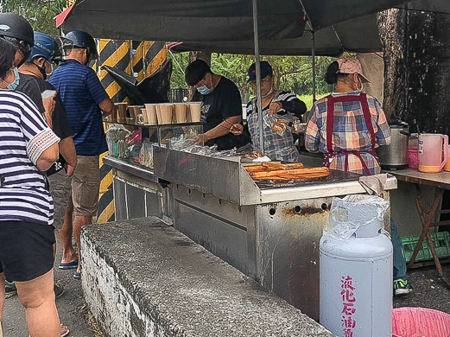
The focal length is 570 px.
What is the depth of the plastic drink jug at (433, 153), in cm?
457.8
